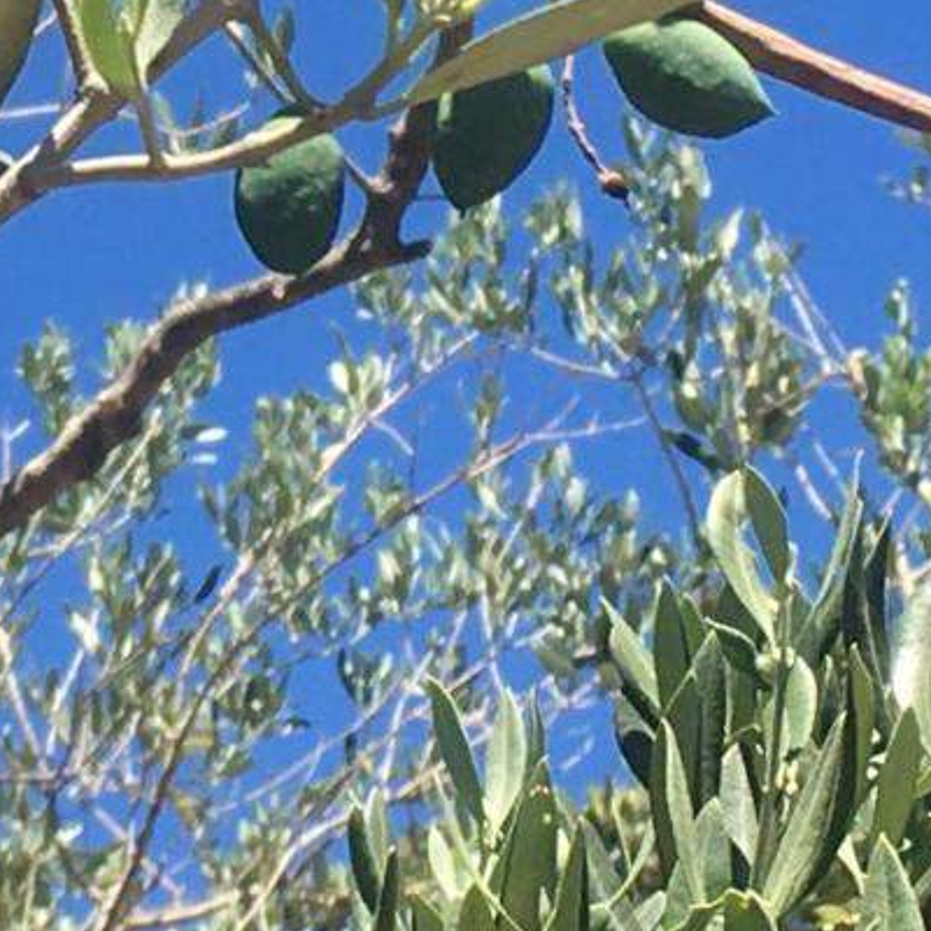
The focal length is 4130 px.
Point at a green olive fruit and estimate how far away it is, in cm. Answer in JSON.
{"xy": [687, 77], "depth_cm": 50.0}
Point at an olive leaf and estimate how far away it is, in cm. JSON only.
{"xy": [601, 15], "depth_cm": 43.6}
